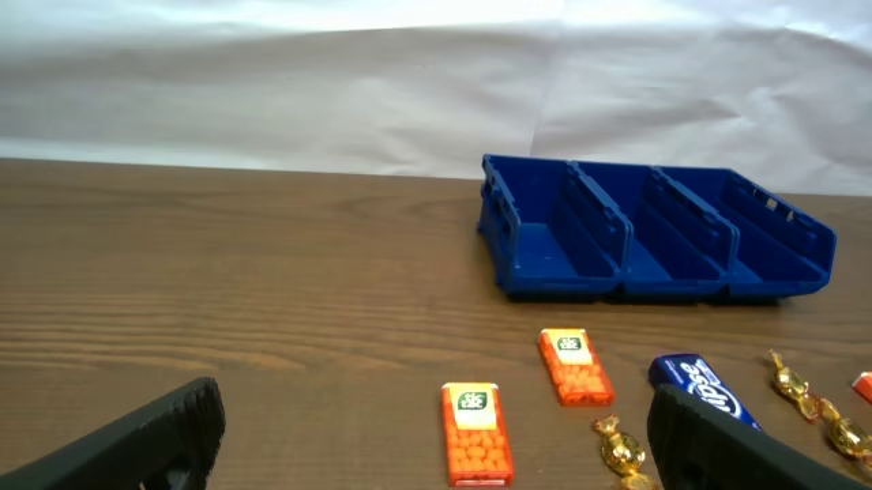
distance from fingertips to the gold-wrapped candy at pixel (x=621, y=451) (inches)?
Looks like 8.9 in.
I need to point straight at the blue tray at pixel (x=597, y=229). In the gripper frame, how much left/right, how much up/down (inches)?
It's 5.4 in to the right and 3.7 in down in the gripper's frame.
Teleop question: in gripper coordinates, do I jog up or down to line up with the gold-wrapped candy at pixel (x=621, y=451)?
It's down.
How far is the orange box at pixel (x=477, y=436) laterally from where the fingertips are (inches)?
Around 0.9 in to the right.
